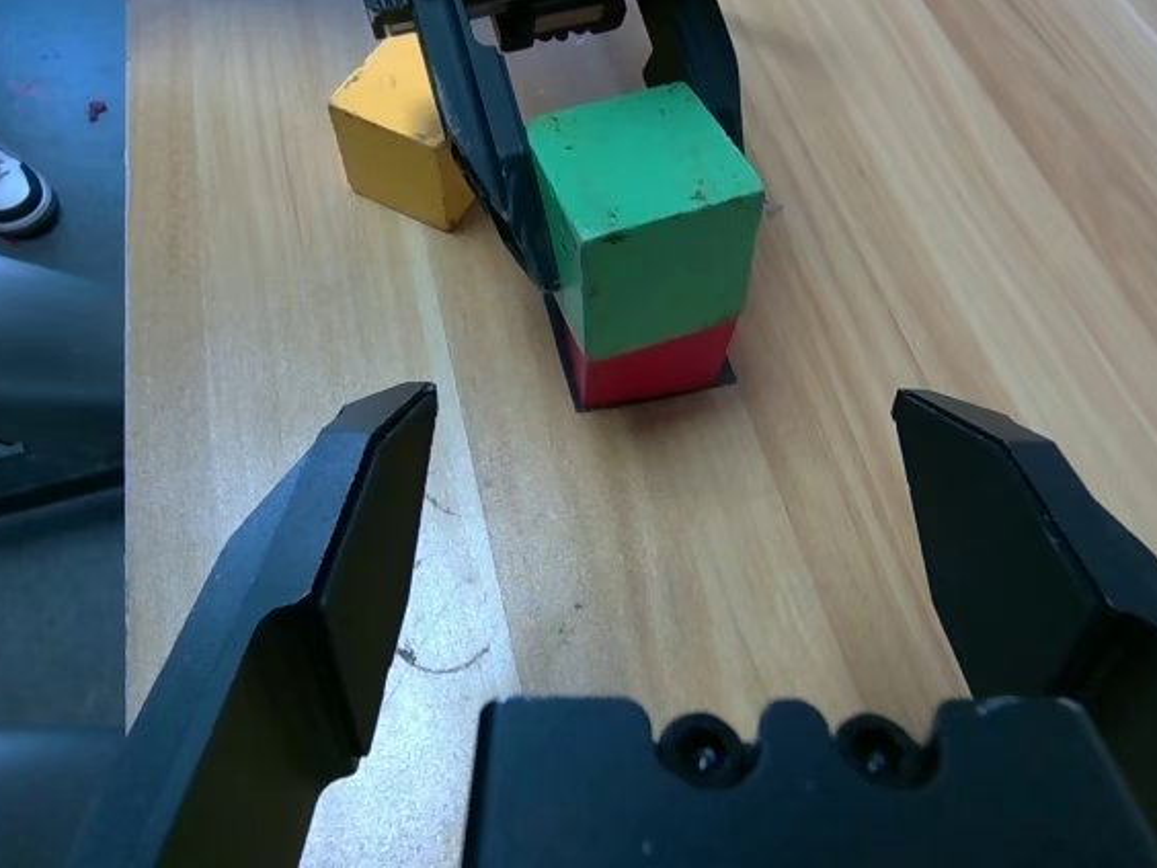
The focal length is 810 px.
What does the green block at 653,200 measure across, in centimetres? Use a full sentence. The estimated width of the green block at 653,200 is 4.4cm.
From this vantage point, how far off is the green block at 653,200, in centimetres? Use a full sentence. The green block at 653,200 lies at roughly 16.0cm from the camera.
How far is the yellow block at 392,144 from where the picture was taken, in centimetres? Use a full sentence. The depth of the yellow block at 392,144 is 23.5cm.
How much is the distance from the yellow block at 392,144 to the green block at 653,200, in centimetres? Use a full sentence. Going straight from the yellow block at 392,144 to the green block at 653,200 covers 10.8cm.
